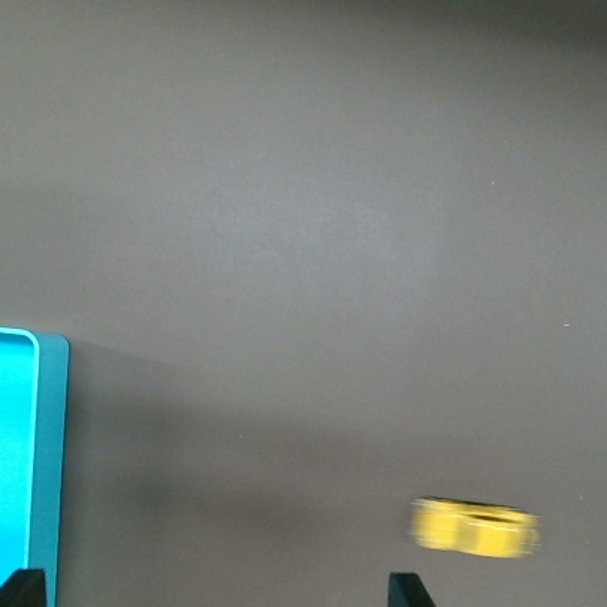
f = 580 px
Horizontally, relative to the car, is the bin at (51, 449) left or right in the picture? Answer: left
Would the gripper, opening to 9cm, be too small for the car? Answer: no
